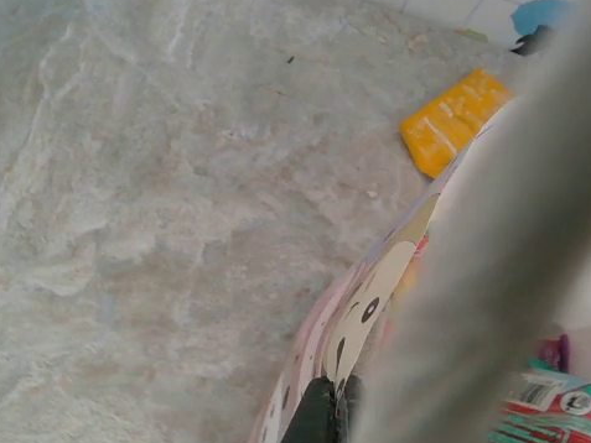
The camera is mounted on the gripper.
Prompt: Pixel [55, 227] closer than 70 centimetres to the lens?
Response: yes

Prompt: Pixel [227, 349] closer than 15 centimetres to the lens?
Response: no

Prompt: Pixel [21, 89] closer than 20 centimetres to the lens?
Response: no

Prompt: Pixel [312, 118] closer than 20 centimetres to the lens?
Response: no

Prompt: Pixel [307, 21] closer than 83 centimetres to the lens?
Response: yes

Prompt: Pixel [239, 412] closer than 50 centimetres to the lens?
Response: yes

